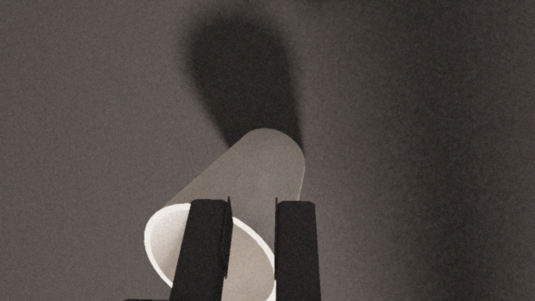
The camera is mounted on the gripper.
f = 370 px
Input: The surface at 450,241: left or right of the hand?
Output: Right.
Input: How far must I translate sideways so my jaws align with the cup at 252,203? Report lengths in centimeters.
Output: 0.2 cm left.
Input: Does the ray from the fingers go within 2 cm of the surface at 343,42? Return a boolean.
Output: False
Input: Report the distance the surface at 450,241 lies ahead of the fingertips along the gripper's heading. Report lengths in centimeters.
Output: 4.7 cm.
Input: Is the surface at 13,206 beyond where the jaws end up after a 10 cm advance along their pointing direction? Return a boolean.
Output: True
